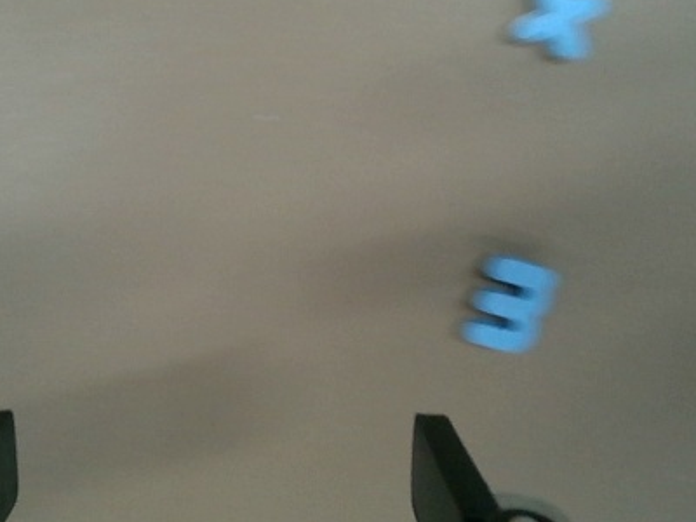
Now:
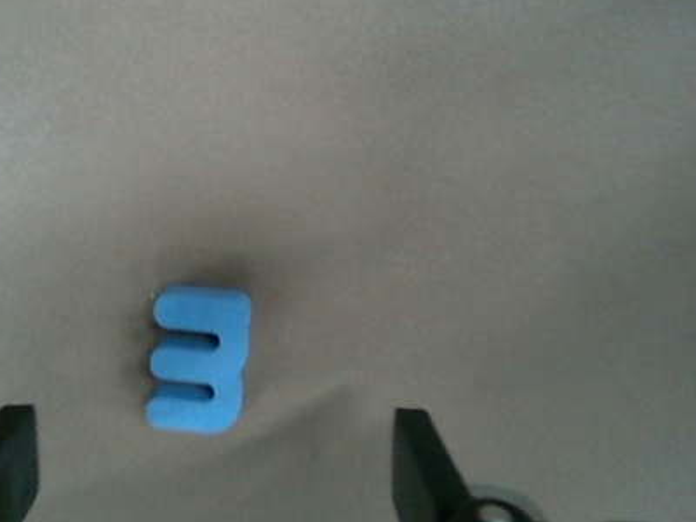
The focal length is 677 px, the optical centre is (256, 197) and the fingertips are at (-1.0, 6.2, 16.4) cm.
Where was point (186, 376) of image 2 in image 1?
[497, 311]
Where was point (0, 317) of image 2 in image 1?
[382, 257]
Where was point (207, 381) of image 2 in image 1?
[514, 317]
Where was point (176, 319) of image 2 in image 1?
[504, 274]
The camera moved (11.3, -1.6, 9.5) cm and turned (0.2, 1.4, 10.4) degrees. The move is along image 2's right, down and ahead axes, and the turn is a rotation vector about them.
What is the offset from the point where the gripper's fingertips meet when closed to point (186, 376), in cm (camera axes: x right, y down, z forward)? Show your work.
Same point in image 1: (497, 311)
Lens distortion: small
With the camera's turn undone = (497, 311) rotated by (-0.2, -1.4, -10.4) degrees = (495, 269)
Shift in x = 495 - 186 = 309 px
Pixels from centre = 495 - 256 = 239 px
Depth = (focal length * move right - pixels from centre * move ahead) / shift = (677 * 11.3 - 239 * 9.5) / 309 = (7650.1 - 2270.5) / 309 = 5379.6 / 309 = 17.4 cm
Right of the camera = (x - centre x) * depth / focal length = (186 - 256) * 17.4 / 677 = -1.8 cm
Down from the camera = (y - centre y) * depth / focal length = (376 - 197) * 17.4 / 677 = 4.6 cm
From the fingertips = (right, down, depth) - fingertips = (-1.8, 4.6, 17.4) - (-1.0, 6.2, 16.4) = (-0.8, -1.6, 1.0) cm
Between the fingers? maybe
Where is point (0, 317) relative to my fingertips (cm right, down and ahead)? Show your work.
Same point in image 1: (382, 257)
Lens distortion: small
With the camera's turn undone = (382, 257) rotated by (-0.2, -1.4, -10.4) degrees = (374, 237)
Shift in x = 374 - 0 = 374 px
Pixels from centre = 374 - 256 = 118 px
Depth = (focal length * move right - pixels from centre * move ahead) / shift = (677 * 11.3 - 118 * 9.5) / 374 = (7650.1 - 1121) / 374 = 6529.1 / 374 = 17.5 cm
Right of the camera = (x - centre x) * depth / focal length = (0 - 256) * 17.5 / 677 = -6.6 cm
Down from the camera = (y - centre y) * depth / focal length = (317 - 197) * 17.5 / 677 = 3.1 cm
From the fingertips = (right, down, depth) - fingertips = (-6.6, 3.1, 17.5) - (-1.0, 6.2, 16.4) = (-5.6, -3.1, 1.1) cm
Between the fingers? no
